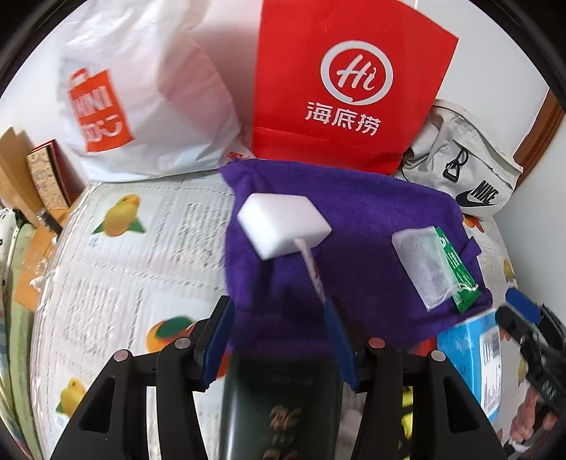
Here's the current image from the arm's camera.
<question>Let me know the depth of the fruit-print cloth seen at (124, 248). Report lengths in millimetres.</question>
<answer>About 201mm</answer>
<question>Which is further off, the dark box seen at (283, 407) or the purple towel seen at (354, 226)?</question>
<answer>The purple towel</answer>
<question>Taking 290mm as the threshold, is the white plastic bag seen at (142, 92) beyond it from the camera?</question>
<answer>No</answer>
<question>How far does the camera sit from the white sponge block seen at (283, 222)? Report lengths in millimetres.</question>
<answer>About 177mm</answer>
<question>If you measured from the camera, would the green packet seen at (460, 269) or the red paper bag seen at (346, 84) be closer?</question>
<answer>The red paper bag</answer>
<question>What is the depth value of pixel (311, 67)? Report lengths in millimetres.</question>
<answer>About 176mm</answer>
